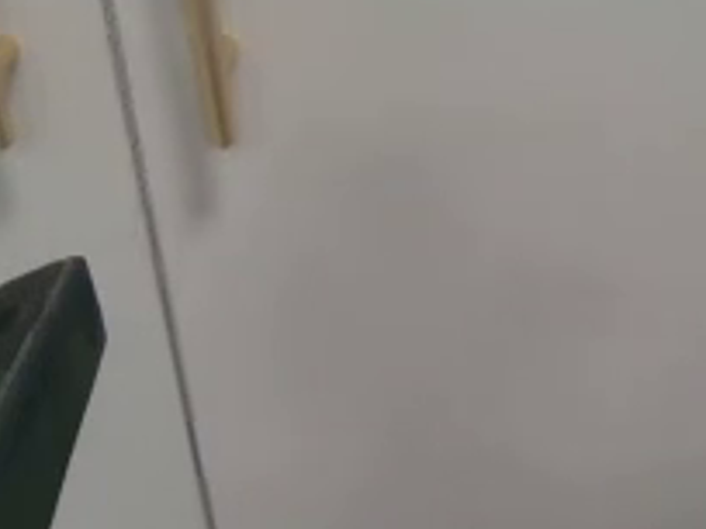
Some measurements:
### The spot at (282, 254) — depth? (in cm)
45.4cm from the camera.

### Give the depth of the spot at (382, 337) relative to the camera. (in cm)
The spot at (382, 337) sits about 47.4cm away.

### What's the distance to the spot at (154, 198) from the camera position? (in cm)
Depth: 44.4cm.

### the camera and the spot at (53, 140) more than 20cm apart?
Yep

### What distance is there between the spot at (382, 337) and the spot at (282, 254)? (in cm)
Just about 5.7cm.

